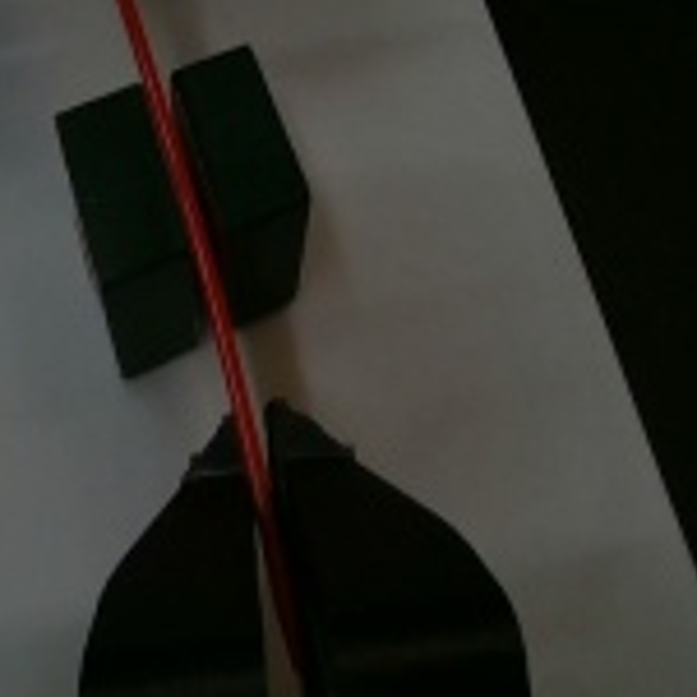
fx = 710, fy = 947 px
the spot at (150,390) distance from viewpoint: 6.0 inches
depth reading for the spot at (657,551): 6.0 inches
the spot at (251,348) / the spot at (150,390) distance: 0.9 inches
